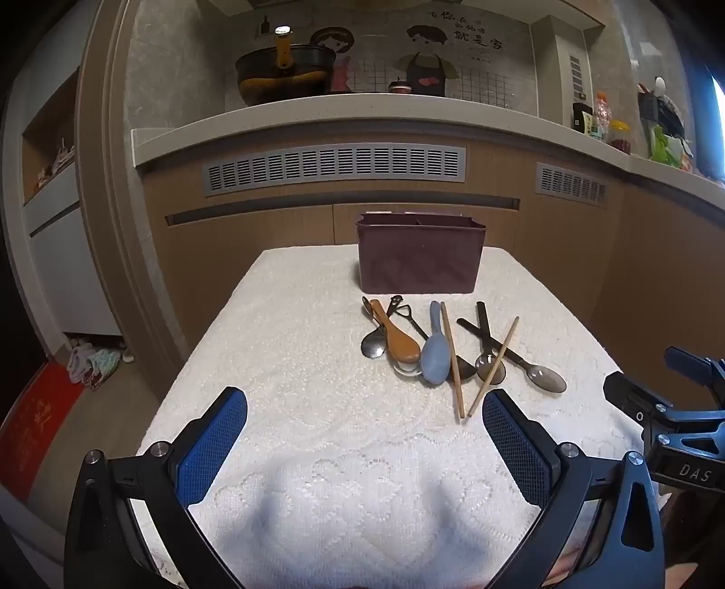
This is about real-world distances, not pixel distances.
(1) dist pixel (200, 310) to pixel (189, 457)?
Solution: It's about 76.1 cm.
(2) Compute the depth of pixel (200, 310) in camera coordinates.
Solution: The camera is 70.0 cm from pixel (200, 310).
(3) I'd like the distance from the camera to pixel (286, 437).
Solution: Estimated at 20.8 cm.
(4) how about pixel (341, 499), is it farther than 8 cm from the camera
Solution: Yes.
